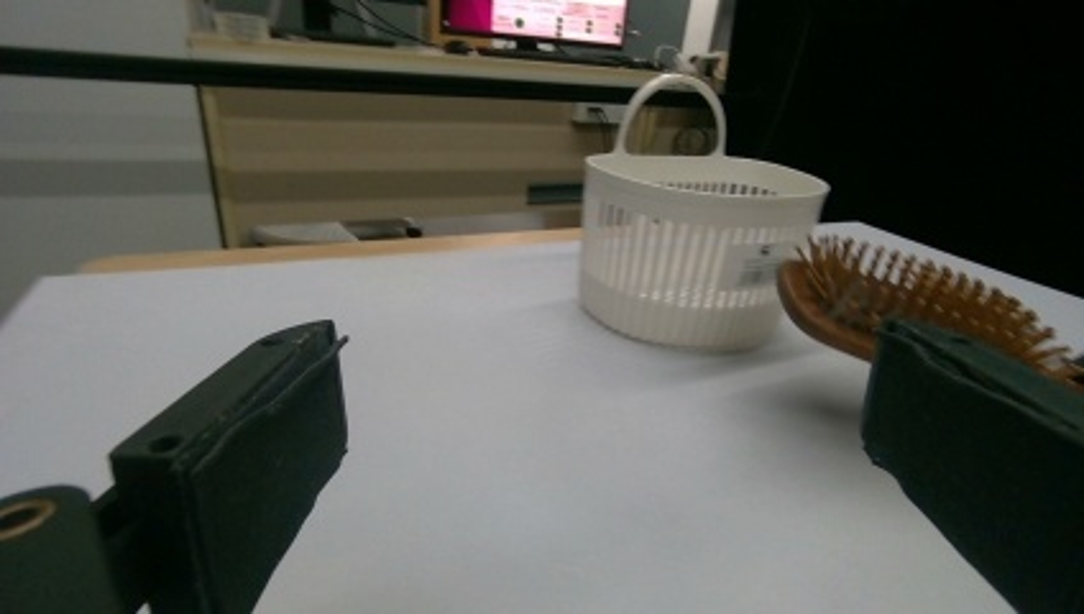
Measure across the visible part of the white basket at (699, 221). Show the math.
Actual size ≈ 13.0 cm
Edges: (587, 178), (788, 255)
Size in pixels = sqrt((788 - 587)^2 + (255 - 178)^2) = 215 px
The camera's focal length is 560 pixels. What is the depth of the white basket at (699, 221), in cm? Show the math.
Distance = focal length * actual size / size in pixels = 560 * 13.0 / 215 = 33.9 cm
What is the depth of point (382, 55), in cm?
131.8
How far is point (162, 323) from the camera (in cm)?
32.5
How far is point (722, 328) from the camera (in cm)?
34.7
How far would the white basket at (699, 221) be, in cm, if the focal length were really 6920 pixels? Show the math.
Distance = focal length * actual size / size in pixels = 6920 * 13.0 / 215 = 418.4 cm
